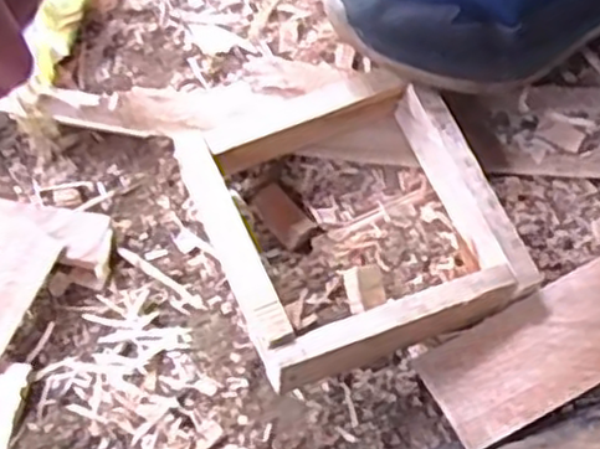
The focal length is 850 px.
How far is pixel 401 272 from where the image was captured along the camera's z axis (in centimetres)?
48.2

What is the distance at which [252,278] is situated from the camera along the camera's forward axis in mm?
430

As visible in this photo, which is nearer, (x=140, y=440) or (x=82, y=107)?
(x=140, y=440)

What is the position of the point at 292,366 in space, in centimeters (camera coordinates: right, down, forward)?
(-0.4, 6.9, 41.3)

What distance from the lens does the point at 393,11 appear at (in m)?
0.464

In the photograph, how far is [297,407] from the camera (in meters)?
0.460

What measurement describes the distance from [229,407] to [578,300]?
198mm

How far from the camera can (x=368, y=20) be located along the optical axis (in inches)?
18.33

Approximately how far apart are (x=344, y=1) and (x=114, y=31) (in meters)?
0.166

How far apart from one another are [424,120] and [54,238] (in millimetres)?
222

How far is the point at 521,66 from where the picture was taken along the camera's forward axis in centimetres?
49.2

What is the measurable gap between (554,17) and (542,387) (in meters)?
0.205

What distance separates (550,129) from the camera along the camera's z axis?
0.509 metres

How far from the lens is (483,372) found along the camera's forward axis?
44.9cm

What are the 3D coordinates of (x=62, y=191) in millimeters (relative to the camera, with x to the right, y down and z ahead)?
(-142, -20, 513)

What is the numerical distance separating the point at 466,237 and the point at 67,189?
0.238m

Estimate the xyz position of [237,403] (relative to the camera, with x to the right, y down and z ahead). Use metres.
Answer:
(-0.034, 0.097, 0.462)

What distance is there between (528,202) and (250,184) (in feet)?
0.544

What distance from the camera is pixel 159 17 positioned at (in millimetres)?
557

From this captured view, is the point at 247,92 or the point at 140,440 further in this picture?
the point at 247,92
